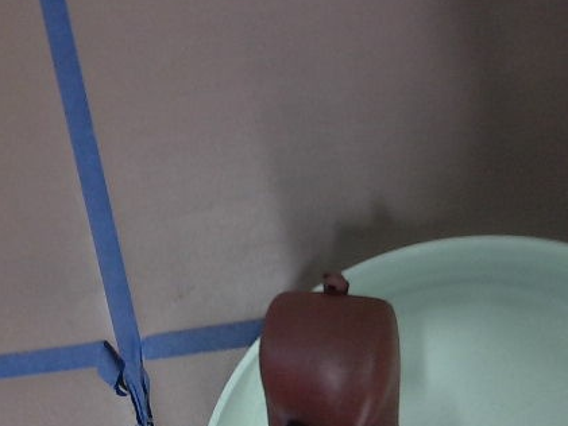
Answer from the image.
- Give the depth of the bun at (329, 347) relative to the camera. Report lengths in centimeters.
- 15.6 centimetres
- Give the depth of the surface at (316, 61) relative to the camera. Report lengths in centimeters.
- 24.4 centimetres
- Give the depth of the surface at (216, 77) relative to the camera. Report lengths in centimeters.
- 24.8 centimetres
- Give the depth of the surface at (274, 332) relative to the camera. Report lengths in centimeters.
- 16.4 centimetres
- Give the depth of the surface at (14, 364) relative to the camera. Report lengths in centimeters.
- 26.3 centimetres
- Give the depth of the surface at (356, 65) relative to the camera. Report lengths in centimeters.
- 24.2 centimetres
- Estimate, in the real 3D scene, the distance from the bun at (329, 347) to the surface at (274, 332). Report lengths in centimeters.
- 1.6 centimetres
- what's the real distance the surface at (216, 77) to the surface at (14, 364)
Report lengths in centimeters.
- 14.8 centimetres
